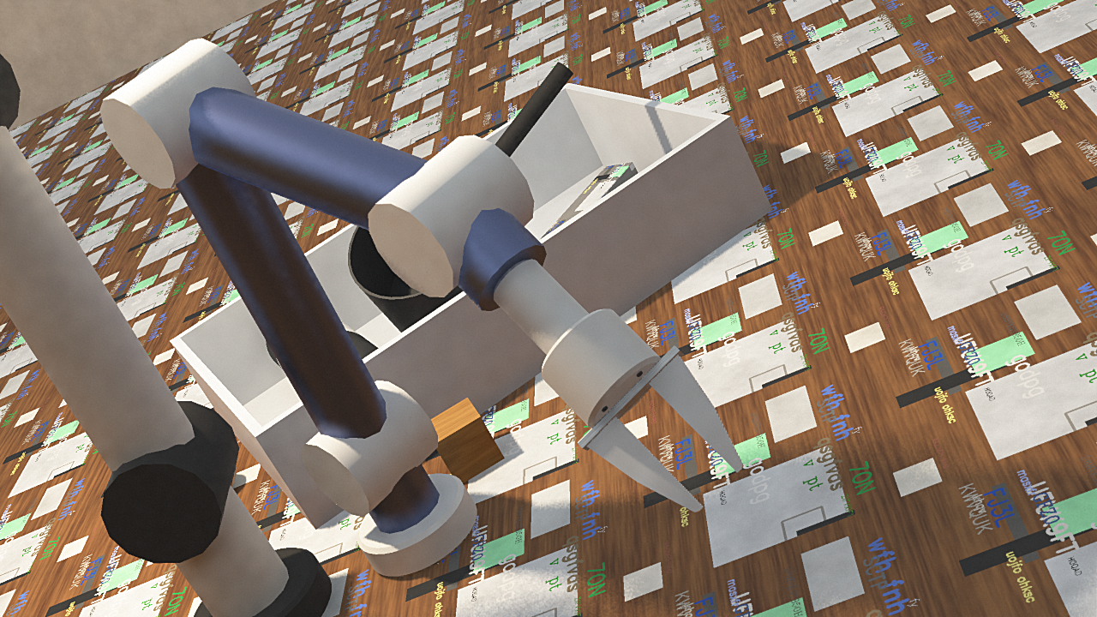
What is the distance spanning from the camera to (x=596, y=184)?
1896mm

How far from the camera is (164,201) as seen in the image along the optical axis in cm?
293.4

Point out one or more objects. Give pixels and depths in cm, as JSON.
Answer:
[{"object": "cube", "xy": [465, 441], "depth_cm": 149.9}]

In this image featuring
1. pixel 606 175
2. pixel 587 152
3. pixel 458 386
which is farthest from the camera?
pixel 587 152

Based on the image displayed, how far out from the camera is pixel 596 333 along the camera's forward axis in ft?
3.54

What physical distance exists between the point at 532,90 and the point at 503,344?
95.1 cm

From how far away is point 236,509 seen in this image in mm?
1392

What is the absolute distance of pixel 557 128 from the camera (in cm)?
201.4

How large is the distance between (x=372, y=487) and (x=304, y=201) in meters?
0.30

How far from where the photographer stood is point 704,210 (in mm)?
1679

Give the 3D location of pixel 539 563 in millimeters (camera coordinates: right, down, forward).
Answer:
(-8, 217, 1334)

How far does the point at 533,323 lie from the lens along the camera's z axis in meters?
1.11

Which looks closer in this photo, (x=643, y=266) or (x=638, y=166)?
(x=643, y=266)

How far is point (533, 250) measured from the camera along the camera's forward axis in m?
1.13

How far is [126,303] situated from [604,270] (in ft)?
3.70

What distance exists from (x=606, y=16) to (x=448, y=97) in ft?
0.98

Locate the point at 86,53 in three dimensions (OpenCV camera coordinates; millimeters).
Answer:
(-1259, -694, 4261)

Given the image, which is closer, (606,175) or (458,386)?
(458,386)
